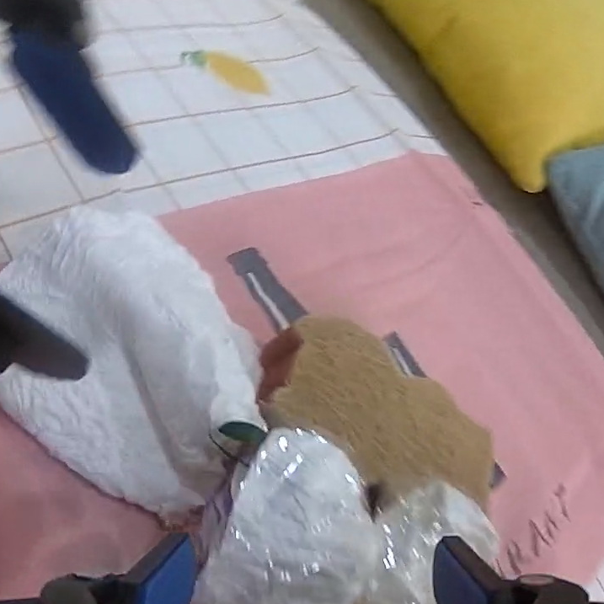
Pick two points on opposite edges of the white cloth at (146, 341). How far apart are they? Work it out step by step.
Actual size ≈ 9.2 cm
Edge pixels: (45, 447), (209, 277)
Size in pixels = √((209 - 45)² + (447 - 277)²) = 236 px
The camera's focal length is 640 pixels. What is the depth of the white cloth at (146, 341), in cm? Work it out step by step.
Depth = focal length · actual size / size in pixels = 640 · 9.2 / 236 = 24.9 cm
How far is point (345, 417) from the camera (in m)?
0.25
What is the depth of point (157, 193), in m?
0.31
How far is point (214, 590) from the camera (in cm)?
18.6
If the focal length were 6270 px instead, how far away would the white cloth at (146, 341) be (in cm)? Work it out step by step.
Depth = focal length · actual size / size in pixels = 6270 · 9.2 / 236 = 244.4 cm
